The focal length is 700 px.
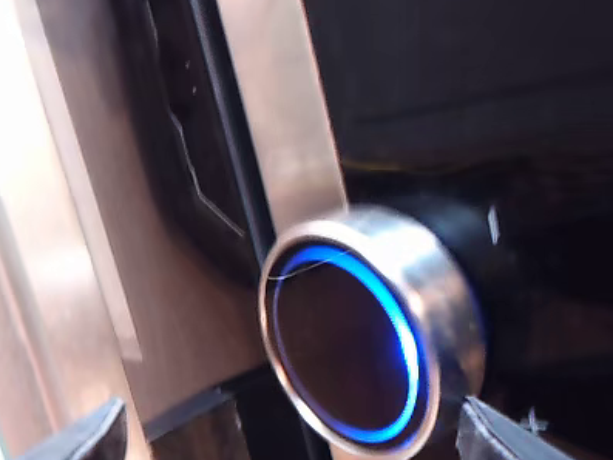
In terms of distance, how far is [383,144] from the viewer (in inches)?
5.44

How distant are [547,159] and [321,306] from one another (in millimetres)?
50

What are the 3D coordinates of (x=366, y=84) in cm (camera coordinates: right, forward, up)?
(1.1, 13.7, 2.8)

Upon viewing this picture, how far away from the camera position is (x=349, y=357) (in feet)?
0.45

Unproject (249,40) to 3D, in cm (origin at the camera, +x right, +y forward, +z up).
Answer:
(-1.3, 15.6, 4.1)

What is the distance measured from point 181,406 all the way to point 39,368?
4.3 cm

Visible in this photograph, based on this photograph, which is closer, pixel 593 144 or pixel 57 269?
pixel 593 144

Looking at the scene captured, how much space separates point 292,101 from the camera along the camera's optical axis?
5.99 inches

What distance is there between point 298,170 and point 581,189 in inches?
2.43

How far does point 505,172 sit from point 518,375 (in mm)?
39

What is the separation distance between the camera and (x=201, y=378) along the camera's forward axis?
0.673 feet

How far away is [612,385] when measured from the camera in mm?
120

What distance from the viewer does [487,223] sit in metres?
0.13

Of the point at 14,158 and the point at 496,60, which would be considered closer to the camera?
the point at 496,60

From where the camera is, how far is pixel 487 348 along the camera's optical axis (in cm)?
13.2

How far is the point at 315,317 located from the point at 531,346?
0.04 m

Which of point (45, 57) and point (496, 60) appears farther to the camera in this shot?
point (45, 57)

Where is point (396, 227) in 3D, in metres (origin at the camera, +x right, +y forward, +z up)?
(0.017, 0.134, 0.000)

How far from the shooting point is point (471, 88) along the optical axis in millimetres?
123

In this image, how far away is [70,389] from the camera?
0.580 ft

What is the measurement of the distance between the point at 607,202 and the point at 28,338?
0.14 m
